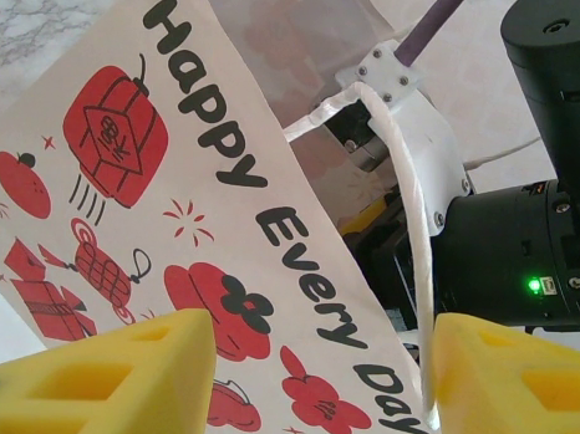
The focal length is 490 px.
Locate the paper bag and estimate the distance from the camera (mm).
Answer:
[161, 224], 200 mm

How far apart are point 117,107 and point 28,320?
209 millimetres

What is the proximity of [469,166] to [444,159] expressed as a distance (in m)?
0.45

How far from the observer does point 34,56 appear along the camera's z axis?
380 millimetres

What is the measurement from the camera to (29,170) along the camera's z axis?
0.23 m

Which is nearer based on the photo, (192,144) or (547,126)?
(547,126)

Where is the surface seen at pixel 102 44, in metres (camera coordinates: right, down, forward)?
(-0.064, -0.060, 0.168)

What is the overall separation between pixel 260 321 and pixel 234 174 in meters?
0.07

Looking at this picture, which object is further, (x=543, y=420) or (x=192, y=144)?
(x=192, y=144)

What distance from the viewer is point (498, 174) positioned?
0.61 meters

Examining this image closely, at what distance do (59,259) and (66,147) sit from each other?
7.6 centimetres

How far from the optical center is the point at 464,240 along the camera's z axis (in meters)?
0.19

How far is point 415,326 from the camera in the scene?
0.587ft

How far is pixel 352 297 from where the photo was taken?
6.78 inches

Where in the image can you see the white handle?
(416, 224)

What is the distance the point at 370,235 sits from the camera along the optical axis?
189 mm

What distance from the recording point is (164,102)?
16.7cm

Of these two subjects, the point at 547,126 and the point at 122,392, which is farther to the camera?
the point at 547,126

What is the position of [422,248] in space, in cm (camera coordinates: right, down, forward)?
(3.9, 0.9, 14.0)
